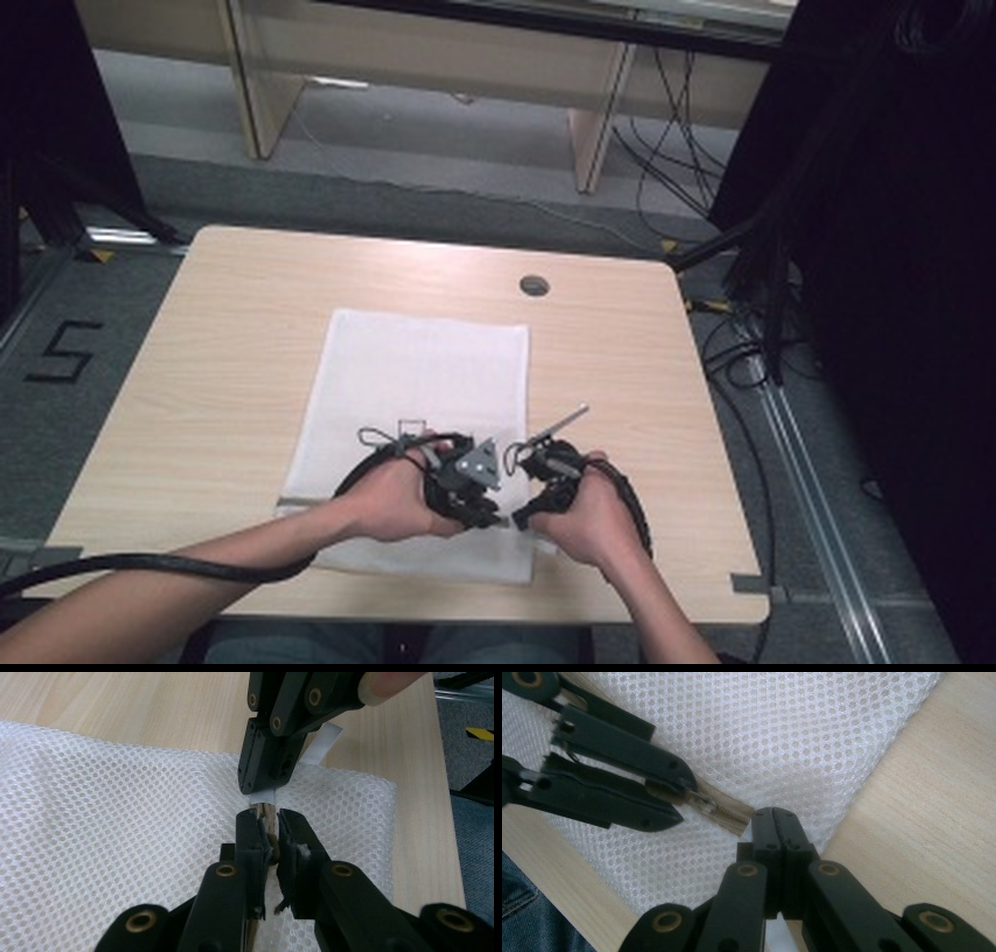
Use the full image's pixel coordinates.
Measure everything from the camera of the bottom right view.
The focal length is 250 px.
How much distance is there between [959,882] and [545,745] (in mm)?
202

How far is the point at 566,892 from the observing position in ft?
0.464

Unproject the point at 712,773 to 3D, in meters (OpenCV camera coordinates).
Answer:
(-0.017, -0.017, 0.116)

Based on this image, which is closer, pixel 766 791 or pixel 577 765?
pixel 577 765

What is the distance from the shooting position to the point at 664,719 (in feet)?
0.394

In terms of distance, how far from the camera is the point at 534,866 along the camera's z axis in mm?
146

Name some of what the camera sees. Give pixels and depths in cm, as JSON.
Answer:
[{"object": "beige zipper", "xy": [729, 813], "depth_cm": 11.3}]

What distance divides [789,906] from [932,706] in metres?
0.098

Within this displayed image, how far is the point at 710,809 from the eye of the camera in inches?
4.48

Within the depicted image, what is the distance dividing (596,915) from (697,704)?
0.123m

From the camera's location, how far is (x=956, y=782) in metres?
0.099

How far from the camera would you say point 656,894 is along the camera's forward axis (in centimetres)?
11.9

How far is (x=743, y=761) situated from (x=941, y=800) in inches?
3.22

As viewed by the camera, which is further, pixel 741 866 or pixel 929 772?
pixel 929 772

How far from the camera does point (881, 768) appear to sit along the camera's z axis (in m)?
0.105

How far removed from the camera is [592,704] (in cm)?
7.0

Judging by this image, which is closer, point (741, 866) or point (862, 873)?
point (741, 866)

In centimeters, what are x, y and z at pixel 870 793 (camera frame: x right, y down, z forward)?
(5.1, -0.8, 10.6)
